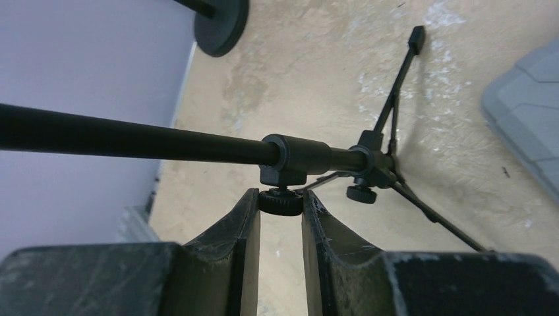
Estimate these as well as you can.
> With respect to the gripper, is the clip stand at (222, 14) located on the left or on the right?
Left.
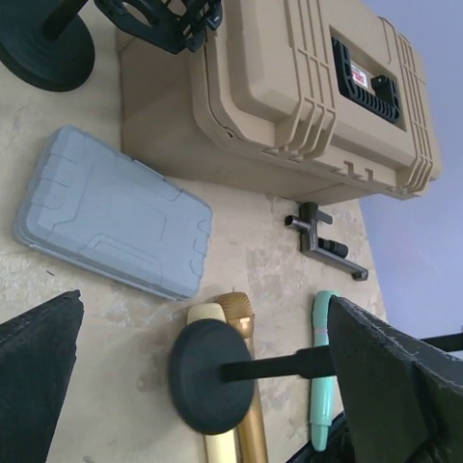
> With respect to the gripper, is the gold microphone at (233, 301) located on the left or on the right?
Right.
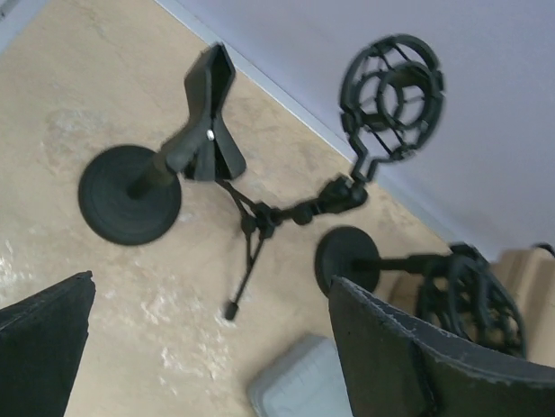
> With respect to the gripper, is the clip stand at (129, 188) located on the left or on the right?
Left.
